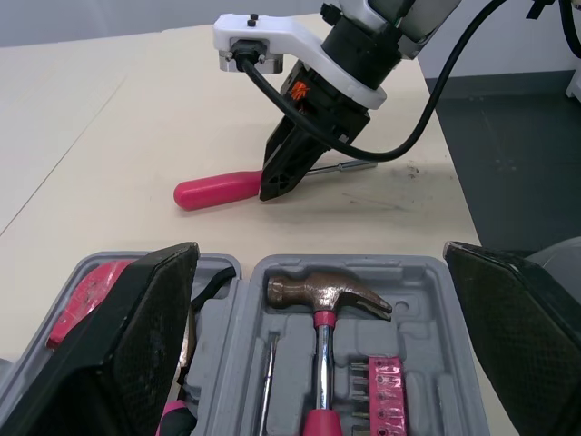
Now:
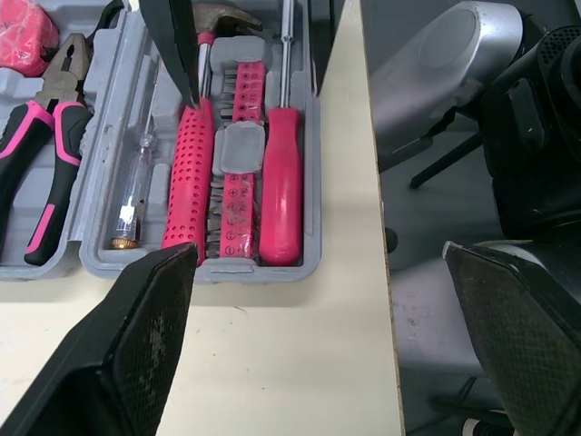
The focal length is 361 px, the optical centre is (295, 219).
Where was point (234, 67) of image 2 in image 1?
[363, 361]
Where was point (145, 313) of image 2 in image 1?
on the gripper
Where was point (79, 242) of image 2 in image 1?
out of view
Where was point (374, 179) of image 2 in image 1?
out of view
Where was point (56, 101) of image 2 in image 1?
hidden
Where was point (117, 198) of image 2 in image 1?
out of view
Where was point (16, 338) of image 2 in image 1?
out of view
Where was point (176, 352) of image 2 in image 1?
on the gripper
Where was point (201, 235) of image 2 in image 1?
out of view
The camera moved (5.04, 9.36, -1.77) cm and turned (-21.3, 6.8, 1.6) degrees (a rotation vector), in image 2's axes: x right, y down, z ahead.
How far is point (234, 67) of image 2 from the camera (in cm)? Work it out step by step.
In image 1: (363, 361)
Lens distortion: small
With the camera's turn undone = (363, 361) rotated by (21.3, -6.8, -1.6) degrees = (318, 218)
Disparity in y = 218 - 67 = 151 px
Pixels from centre = 218 - 219 = -1 px
Depth = (focal length * move down - pixels from centre * move ahead) / disparity = (361 * 9.36 - (-1) * (-1.77)) / 151 = (3378.96 - 1.77) / 151 = 3377.19 / 151 = 22.4 cm
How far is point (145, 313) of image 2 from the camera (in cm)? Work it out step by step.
In image 1: it moves with the camera, so can't triangulate
Estimated depth: about 6.7 cm
